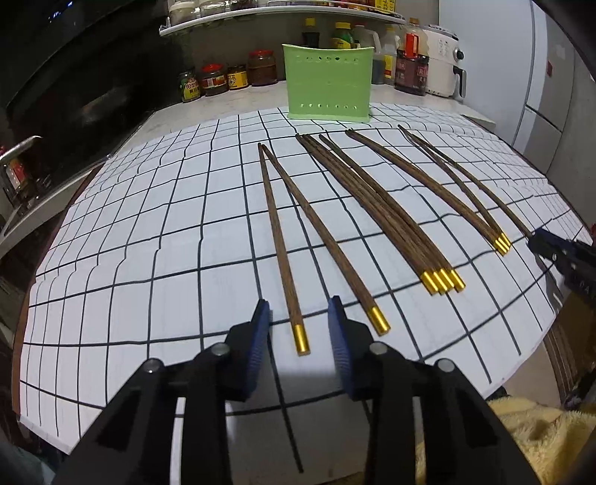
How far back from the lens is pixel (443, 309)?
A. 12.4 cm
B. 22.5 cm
A. 12.4 cm
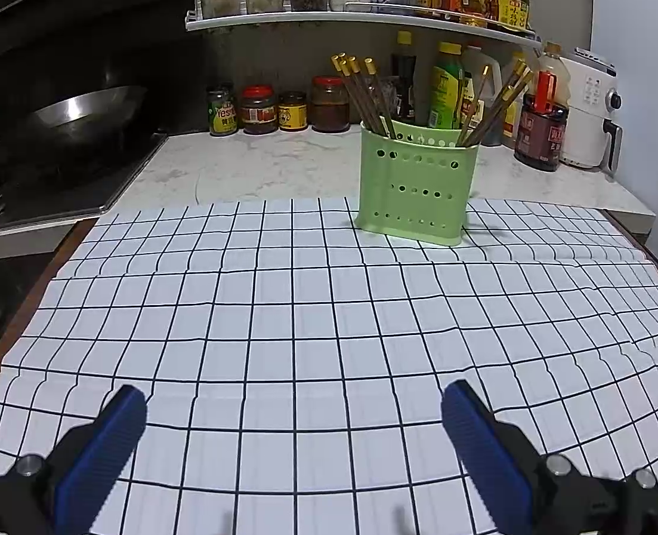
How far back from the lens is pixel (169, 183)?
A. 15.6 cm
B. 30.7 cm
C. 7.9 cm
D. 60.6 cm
D. 60.6 cm
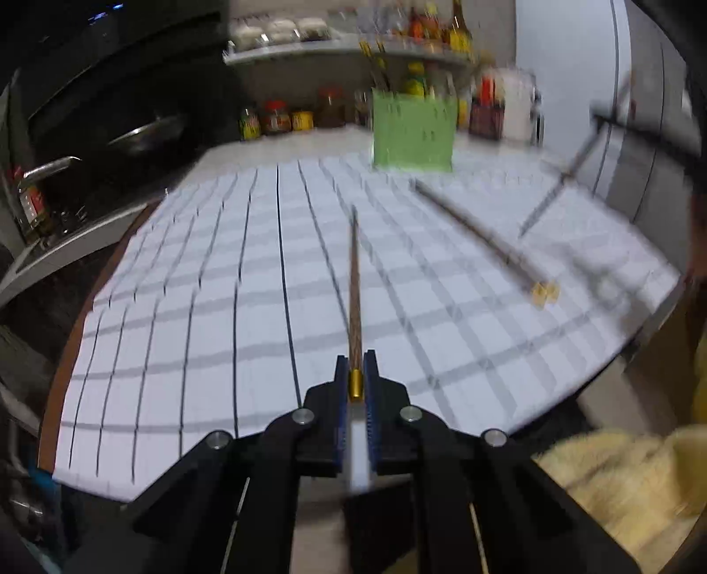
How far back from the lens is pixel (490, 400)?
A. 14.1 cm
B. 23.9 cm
A. 14.1 cm
